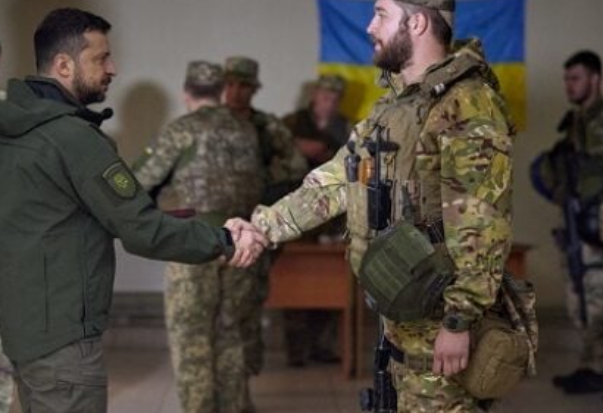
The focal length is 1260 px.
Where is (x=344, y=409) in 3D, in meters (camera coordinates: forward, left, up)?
(6.38, -0.22, -1.03)

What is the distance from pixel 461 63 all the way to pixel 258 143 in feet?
9.26

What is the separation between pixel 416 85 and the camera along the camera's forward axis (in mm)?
3234

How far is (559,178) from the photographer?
278 inches

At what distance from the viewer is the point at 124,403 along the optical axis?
21.2 feet

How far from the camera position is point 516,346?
10.2ft

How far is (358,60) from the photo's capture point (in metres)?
8.63

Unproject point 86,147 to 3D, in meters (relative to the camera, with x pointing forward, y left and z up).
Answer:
(3.08, 0.53, 0.15)

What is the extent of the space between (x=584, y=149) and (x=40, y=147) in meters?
4.14

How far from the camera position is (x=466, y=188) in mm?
3066

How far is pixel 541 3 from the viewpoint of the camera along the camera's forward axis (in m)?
8.65

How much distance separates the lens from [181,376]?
17.7 ft

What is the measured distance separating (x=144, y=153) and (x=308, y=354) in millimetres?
2572

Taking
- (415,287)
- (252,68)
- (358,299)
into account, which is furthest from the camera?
(358,299)

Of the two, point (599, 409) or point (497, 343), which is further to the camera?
point (599, 409)

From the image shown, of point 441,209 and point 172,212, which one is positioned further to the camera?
point 172,212

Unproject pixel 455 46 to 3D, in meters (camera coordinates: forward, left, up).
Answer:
(3.34, -0.40, 0.41)

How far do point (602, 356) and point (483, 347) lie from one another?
13.0ft

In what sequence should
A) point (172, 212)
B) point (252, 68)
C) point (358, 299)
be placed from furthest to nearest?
point (358, 299)
point (252, 68)
point (172, 212)

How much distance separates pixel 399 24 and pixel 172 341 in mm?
2540

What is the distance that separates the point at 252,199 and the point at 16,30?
11.8ft

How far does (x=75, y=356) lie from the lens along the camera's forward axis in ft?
10.2
